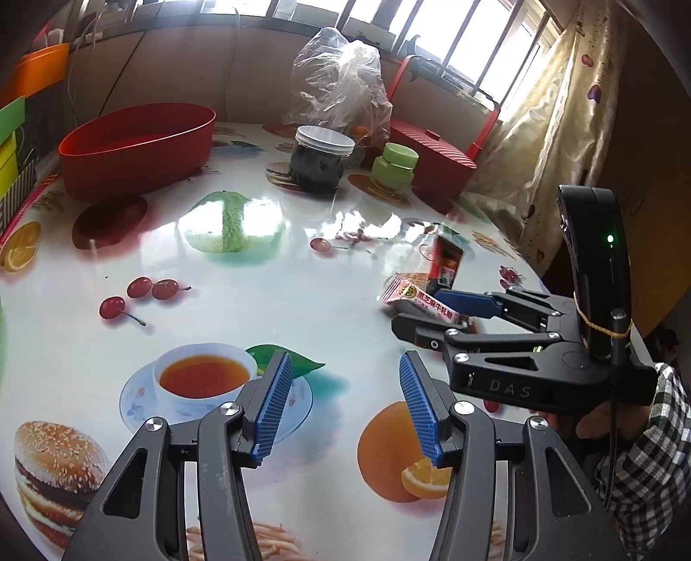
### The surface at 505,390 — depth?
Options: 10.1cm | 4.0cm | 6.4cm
10.1cm

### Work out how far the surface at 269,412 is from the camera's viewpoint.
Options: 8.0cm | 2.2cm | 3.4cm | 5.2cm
8.0cm

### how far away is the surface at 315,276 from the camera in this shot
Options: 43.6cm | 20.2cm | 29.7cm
20.2cm

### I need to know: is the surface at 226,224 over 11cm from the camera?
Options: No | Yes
Yes

